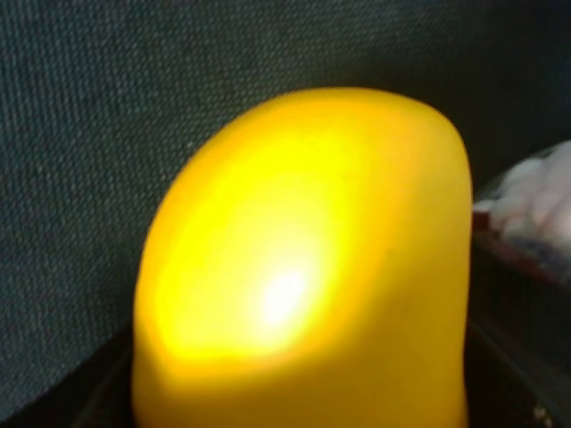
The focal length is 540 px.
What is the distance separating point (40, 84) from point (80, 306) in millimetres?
58

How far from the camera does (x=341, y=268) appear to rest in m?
0.074

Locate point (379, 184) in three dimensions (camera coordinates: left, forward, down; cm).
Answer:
(-1.4, 7.8, -0.4)

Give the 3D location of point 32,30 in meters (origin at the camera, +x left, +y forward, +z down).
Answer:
(0.064, 0.139, -0.046)

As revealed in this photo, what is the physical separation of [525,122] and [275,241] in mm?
111

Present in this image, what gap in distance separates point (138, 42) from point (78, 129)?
0.090 feet

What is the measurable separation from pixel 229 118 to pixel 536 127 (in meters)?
0.088

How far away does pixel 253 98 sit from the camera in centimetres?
14.7

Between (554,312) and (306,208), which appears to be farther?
(554,312)

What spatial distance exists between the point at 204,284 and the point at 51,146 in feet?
0.278

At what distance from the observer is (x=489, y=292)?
0.523ft

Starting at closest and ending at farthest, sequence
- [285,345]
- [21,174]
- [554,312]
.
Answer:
[285,345] < [21,174] < [554,312]

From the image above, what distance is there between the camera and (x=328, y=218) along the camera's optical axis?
7.6 cm

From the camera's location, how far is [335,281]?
7.4 centimetres

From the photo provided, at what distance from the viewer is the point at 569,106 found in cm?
15.8

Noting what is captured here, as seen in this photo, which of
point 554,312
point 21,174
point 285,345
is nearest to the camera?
point 285,345

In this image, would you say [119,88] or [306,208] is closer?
[306,208]

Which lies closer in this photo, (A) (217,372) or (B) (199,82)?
(A) (217,372)

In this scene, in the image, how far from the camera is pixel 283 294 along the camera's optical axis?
0.074m

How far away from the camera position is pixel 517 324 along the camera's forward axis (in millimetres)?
161

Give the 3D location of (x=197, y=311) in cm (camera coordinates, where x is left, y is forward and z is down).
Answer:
(1.2, 7.6, 1.4)

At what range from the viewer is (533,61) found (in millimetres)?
156

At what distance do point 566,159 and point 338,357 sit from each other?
0.098 meters
